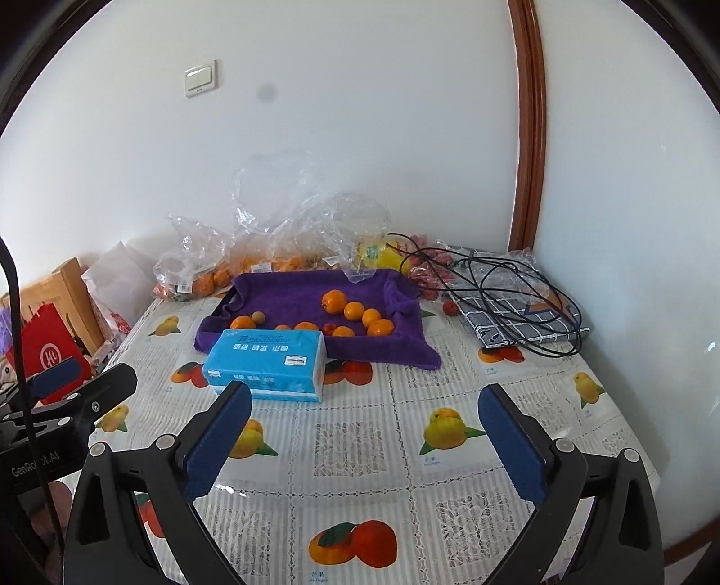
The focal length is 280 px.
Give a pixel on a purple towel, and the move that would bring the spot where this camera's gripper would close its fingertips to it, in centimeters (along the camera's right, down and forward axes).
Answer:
[288, 293], offset (-15.8, -6.2, 42.1)

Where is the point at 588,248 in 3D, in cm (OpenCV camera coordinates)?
(46.6, -12.0, 43.2)

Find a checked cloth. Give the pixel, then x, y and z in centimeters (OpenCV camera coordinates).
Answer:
(518,302), at (29.7, -0.7, 48.2)

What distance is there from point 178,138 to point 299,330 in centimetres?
59.7

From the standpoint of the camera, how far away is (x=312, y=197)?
46.5 centimetres

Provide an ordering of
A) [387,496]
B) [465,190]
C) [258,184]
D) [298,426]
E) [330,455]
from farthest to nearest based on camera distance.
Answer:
[465,190] → [258,184] → [298,426] → [330,455] → [387,496]

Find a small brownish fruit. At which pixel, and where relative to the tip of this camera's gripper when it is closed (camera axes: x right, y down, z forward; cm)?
(258, 316), offset (-18.8, -1.8, 32.9)

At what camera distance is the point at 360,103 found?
497mm

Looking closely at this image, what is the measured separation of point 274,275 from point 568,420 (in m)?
0.586

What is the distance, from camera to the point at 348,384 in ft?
1.195

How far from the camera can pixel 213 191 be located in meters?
0.572

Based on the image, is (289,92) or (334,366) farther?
(289,92)

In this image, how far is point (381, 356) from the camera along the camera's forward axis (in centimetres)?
39.0

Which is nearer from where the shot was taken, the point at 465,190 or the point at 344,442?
the point at 344,442

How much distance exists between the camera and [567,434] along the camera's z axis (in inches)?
10.08

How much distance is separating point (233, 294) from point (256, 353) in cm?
24.9

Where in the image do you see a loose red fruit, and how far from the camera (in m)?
(449, 307), 0.477 m

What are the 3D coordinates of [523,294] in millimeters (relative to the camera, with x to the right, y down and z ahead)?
(318, -24, 495)

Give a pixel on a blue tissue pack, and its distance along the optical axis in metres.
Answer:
[268,363], 0.316 metres

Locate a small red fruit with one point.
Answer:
(330, 327)

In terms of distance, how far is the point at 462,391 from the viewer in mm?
343

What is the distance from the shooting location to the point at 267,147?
534 mm

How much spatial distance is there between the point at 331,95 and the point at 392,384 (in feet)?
1.951
